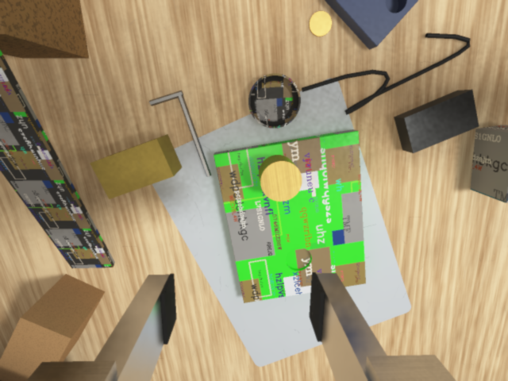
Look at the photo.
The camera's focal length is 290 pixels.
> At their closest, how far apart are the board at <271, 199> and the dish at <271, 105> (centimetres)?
1.5 centimetres
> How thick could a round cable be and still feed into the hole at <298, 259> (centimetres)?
2.9 centimetres
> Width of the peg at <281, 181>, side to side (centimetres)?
3.8 centimetres
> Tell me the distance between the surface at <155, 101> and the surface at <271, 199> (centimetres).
14.8 centimetres
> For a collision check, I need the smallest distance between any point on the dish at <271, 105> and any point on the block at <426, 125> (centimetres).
9.9 centimetres
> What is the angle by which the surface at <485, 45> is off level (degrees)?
0 degrees
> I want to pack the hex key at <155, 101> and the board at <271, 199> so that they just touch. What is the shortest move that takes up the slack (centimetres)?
0.8 centimetres
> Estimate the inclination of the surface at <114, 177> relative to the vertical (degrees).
90 degrees
